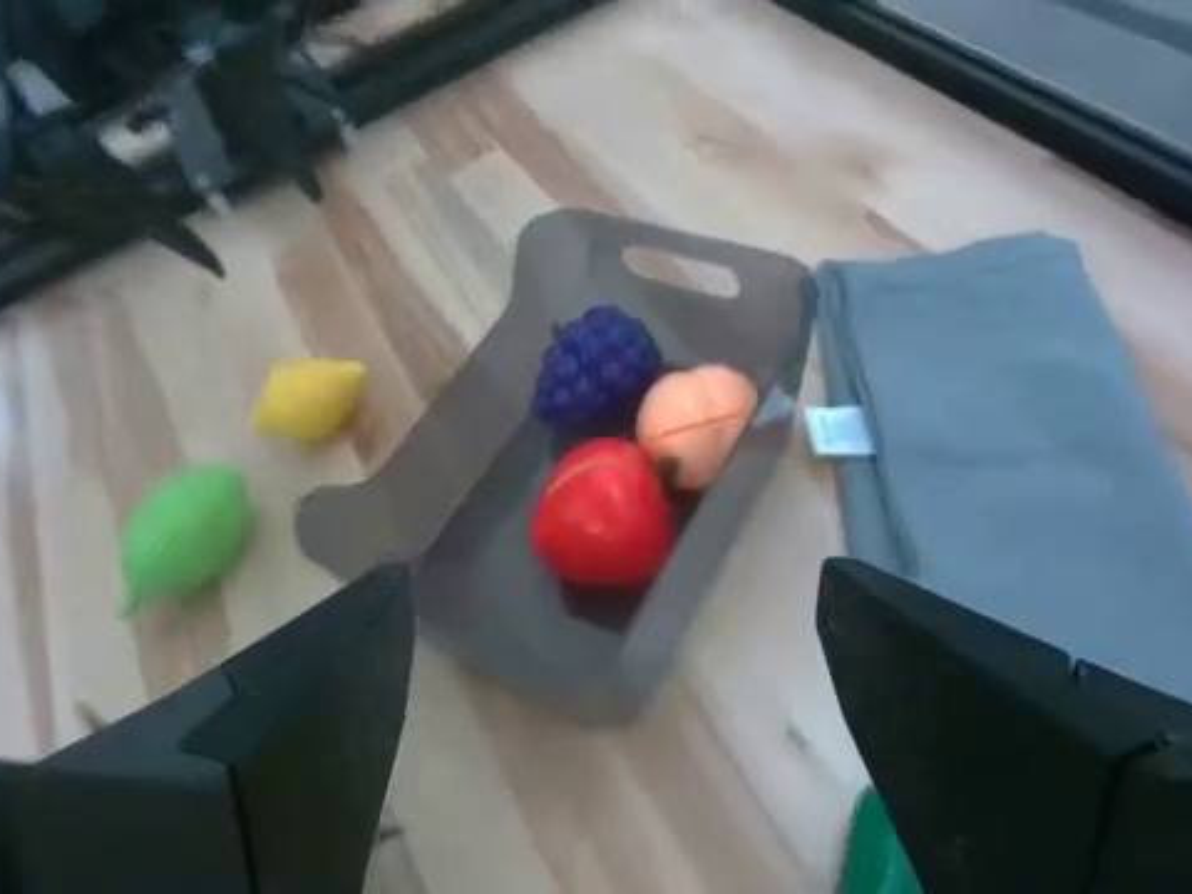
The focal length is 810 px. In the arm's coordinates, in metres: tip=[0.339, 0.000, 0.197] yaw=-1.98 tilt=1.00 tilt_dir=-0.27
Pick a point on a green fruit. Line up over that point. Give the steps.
Green fruit: at (187, 525)
Where the gripper would land: (705, 856)
Offset right in the image ≈ -0.215 m
Offset up in the image ≈ 0.136 m
Image right, in the arm's axes = (cos(yaw), sin(yaw)) = (cos(-1.98), sin(-1.98)) = (-0.398, -0.917)
Image up, in the arm's axes = (-sin(yaw), cos(yaw)) = (0.917, -0.398)
Move = offset right × image right + offset up × image up = -0.215 × (-0.398, -0.917) + 0.136 × (0.917, -0.398) = (0.210, 0.143) m
Goal = tip + move = (0.339, 0.000) + (0.210, 0.143) = (0.549, 0.143) m
Length of the move = √(0.210² + 0.143²) = 0.254 m
Lined up before the move (within 0.02 m)? 0.254 ≥ 0.02, so no
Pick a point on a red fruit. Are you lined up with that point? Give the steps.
Red fruit: at (602, 532)
Where the gripper would land: (705, 856)
Offset right in the image ≈ -0.024 m
Offset up in the image ≈ 0.104 m
Image right, in the arm's axes = (cos(yaw), sin(yaw)) = (cos(-1.98), sin(-1.98)) = (-0.398, -0.917)
Image up, in the arm's axes = (-sin(yaw), cos(yaw)) = (0.917, -0.398)
Move = offset right × image right + offset up × image up = -0.024 × (-0.398, -0.917) + 0.104 × (0.917, -0.398) = (0.105, -0.019) m
Goal = tip + move = (0.339, 0.000) + (0.105, -0.019) = (0.444, -0.019) m
Length of the move = √(0.105² + (-0.019)²) = 0.107 m
Lined up (within 0.02 m)? 0.107 ≥ 0.02, so no
